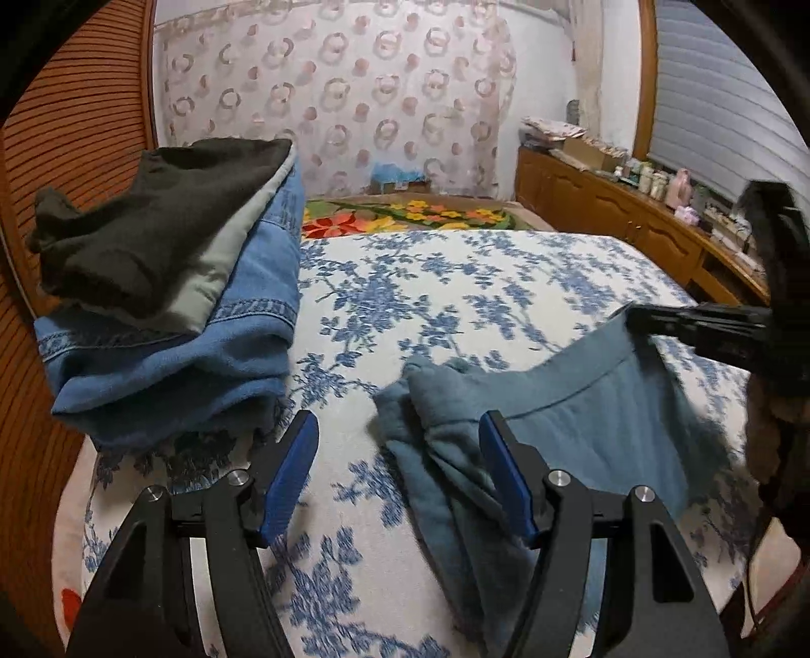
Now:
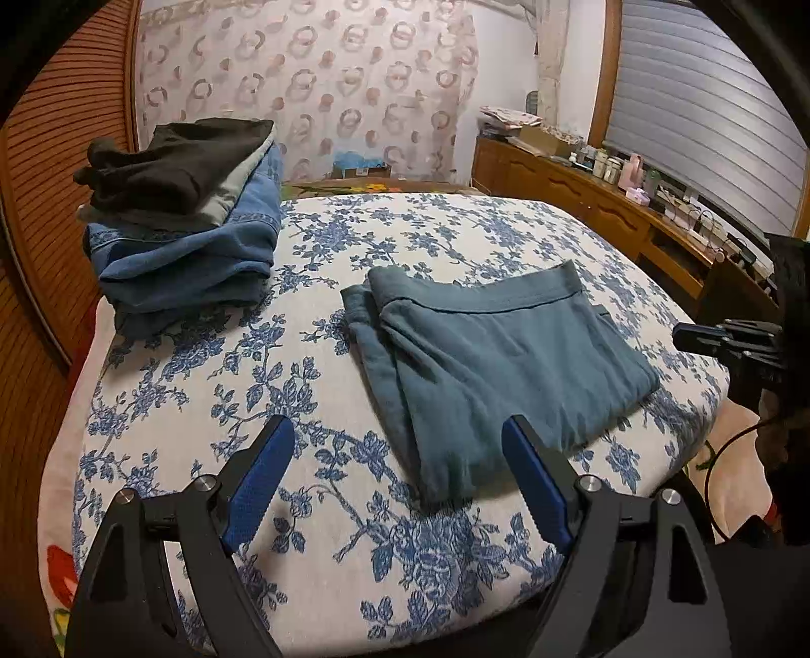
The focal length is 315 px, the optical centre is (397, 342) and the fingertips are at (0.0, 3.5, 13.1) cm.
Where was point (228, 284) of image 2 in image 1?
[223, 415]
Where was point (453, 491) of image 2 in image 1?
out of view
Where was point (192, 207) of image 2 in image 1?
[153, 306]
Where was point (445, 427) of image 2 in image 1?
out of view
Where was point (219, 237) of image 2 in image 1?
[196, 360]
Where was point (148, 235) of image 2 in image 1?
[106, 337]
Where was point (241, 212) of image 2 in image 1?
[236, 297]
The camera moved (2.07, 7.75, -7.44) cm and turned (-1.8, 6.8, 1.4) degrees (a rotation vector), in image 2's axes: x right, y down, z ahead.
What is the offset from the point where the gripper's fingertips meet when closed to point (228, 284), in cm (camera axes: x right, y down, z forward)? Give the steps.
In image 1: (223, 415)
Lens distortion: too large to triangulate
Estimated depth ≈ 20.7 cm
Right of the camera ≈ -12.6 cm
Down from the camera ≈ -4.3 cm
Offset = (right, down, depth) − fingertips = (-12.6, -4.3, 20.7) − (0.0, 3.5, 13.1) = (-12.6, -7.8, 7.6) cm
Between the fingers? no
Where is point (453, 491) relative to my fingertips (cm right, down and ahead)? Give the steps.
In image 1: out of view, so can't triangulate
Estimated depth ≈ 13.6 cm
Right of the camera ≈ 2.7 cm
Down from the camera ≈ 7.1 cm
Offset = (right, down, depth) − fingertips = (2.7, 7.1, 13.6) − (0.0, 3.5, 13.1) = (2.7, 3.6, 0.5) cm
Between the fingers? no
